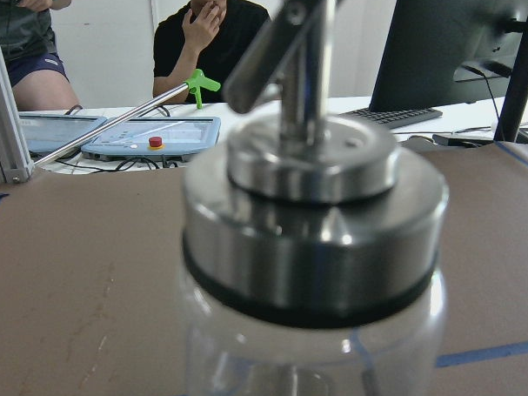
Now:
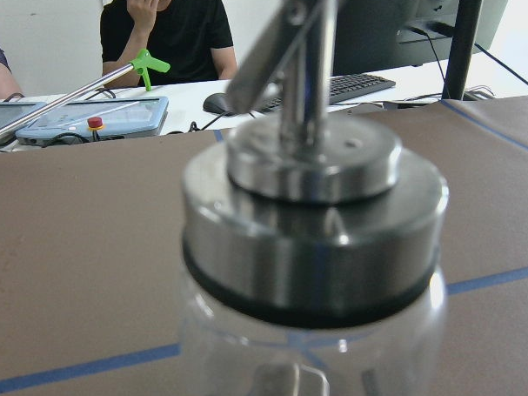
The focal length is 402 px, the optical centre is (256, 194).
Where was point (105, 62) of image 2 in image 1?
[157, 77]
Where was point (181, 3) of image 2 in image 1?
[232, 23]
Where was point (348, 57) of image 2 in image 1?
[403, 92]
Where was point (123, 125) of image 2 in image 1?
[181, 146]
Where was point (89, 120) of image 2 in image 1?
[150, 139]
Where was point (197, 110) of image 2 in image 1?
hidden
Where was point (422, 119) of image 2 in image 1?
[478, 162]
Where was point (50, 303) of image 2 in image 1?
[147, 332]
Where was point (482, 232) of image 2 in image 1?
out of view
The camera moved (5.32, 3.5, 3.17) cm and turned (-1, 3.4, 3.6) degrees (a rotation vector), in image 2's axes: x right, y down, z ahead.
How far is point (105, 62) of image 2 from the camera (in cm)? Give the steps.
Match in image 1: (157, 77)
Lens distortion: small
Corrected for the turn = (157, 77) rotated by (1, -3.4, -3.6) degrees = (123, 75)
Shift in x = 123 − 105 = 18 px
Pixels from centre = 123 − 256 = -133 px
Depth = (focal length × move right − pixels from centre × move ahead) ÷ shift = (402 × 5.32 − (-133) × 3.17) ÷ 18 = (2138.64 − (-421.61)) ÷ 18 = 2560.25 ÷ 18 = 142.2 cm
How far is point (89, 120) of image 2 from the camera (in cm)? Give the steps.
Match in image 1: (150, 139)
Lens distortion: small
Corrected for the turn = (150, 139) rotated by (1, -3.4, -3.6) degrees = (120, 138)
Shift in x = 120 − 89 = 31 px
Pixels from centre = 120 − 256 = -136 px
Depth = (focal length × move right − pixels from centre × move ahead) ÷ shift = (402 × 5.32 − (-136) × 3.17) ÷ 31 = (2138.64 − (-431.12)) ÷ 31 = 2569.76 ÷ 31 = 82.9 cm
